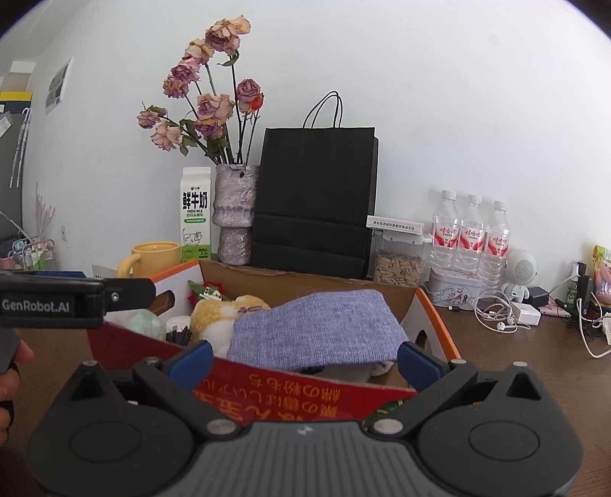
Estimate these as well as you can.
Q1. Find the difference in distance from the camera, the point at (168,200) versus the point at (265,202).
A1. 8.9 in

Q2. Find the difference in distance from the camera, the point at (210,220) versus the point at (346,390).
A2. 18.8 in

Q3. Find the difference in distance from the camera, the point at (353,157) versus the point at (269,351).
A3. 12.6 in

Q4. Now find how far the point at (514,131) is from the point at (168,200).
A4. 40.1 in

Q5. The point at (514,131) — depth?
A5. 18.5 in

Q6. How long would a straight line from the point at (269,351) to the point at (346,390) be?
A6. 2.6 in

